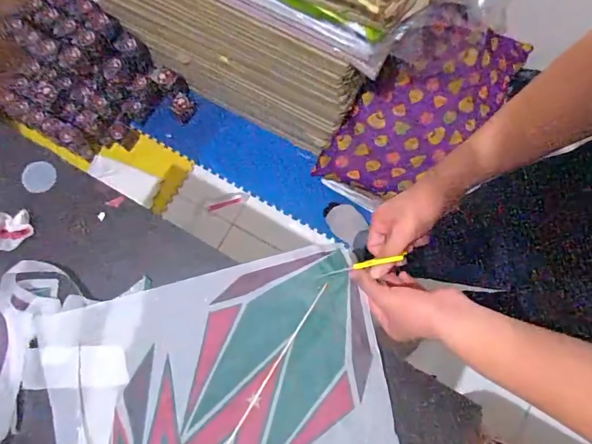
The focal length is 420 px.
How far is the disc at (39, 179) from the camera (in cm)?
59.0
